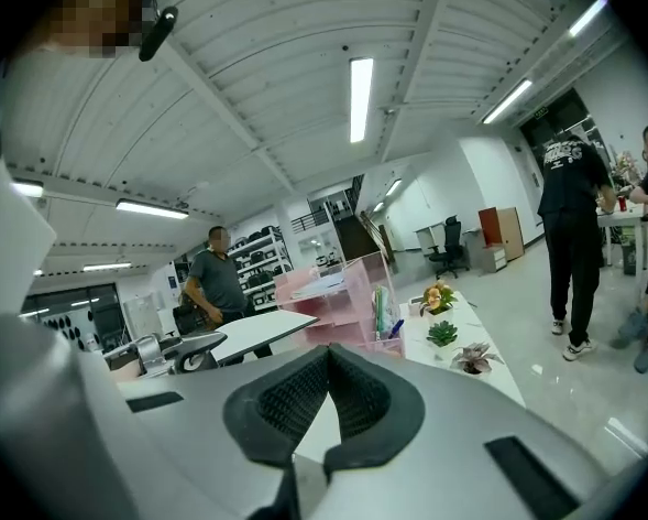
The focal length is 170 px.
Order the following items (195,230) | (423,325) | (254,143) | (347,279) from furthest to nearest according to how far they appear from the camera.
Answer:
(195,230) > (254,143) > (423,325) > (347,279)

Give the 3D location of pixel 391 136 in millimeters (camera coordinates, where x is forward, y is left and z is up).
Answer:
(2303, -1109, 2093)

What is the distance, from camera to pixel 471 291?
76.65 inches

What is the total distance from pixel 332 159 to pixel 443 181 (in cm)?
249.9

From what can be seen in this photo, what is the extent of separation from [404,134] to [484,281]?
118.26 inches

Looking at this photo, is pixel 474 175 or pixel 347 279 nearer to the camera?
pixel 347 279

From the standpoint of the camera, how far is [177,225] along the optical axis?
10.064ft

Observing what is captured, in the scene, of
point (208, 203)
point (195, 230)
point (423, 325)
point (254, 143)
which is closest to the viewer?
point (423, 325)

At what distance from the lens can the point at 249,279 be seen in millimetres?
3332

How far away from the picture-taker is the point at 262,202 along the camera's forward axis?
139.28 inches

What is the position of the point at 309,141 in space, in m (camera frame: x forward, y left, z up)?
(2.303, 0.238, 1.860)

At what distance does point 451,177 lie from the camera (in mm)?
2730

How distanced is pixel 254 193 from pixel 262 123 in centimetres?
176.9

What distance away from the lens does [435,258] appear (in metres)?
2.86

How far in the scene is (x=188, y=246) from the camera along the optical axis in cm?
386.8

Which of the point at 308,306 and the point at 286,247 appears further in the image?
the point at 286,247

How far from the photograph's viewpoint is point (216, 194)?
2.76 metres

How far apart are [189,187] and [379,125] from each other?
128.98 inches

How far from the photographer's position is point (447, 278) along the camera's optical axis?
8.892 feet

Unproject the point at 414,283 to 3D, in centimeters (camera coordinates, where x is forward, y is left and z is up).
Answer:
(301.3, -178.0, -46.8)

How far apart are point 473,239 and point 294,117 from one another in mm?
3703

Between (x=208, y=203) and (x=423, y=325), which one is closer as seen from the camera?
(x=423, y=325)

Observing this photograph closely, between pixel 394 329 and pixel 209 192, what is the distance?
3.47m
